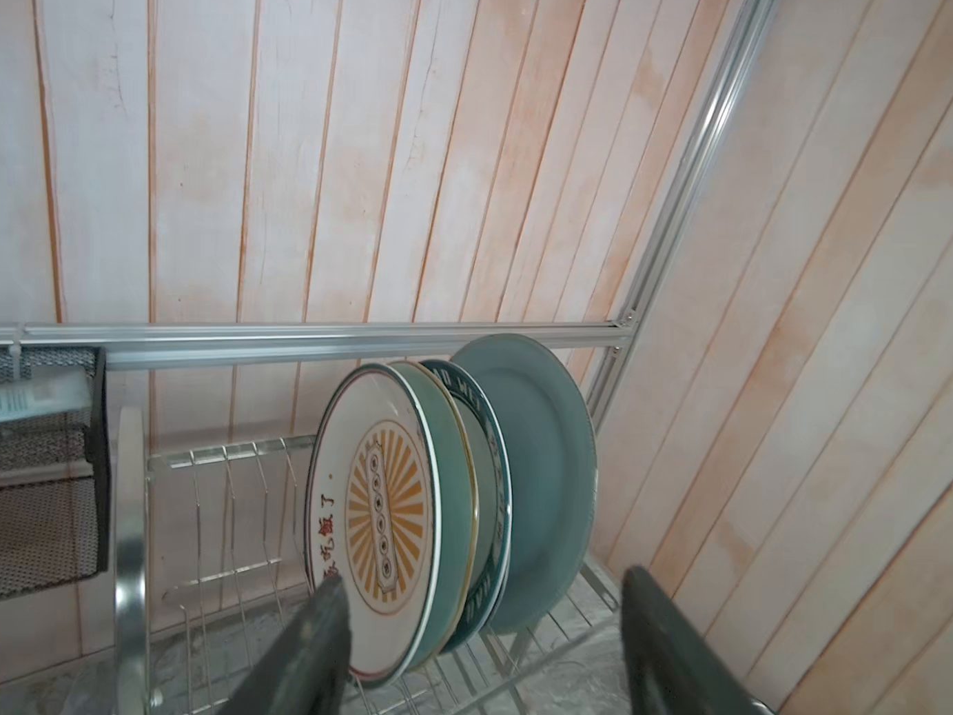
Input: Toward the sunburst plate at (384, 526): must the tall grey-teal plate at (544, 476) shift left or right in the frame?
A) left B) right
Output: A
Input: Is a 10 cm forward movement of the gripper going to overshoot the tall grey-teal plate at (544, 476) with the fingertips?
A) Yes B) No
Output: B
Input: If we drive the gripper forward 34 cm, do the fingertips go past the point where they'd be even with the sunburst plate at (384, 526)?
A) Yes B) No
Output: A
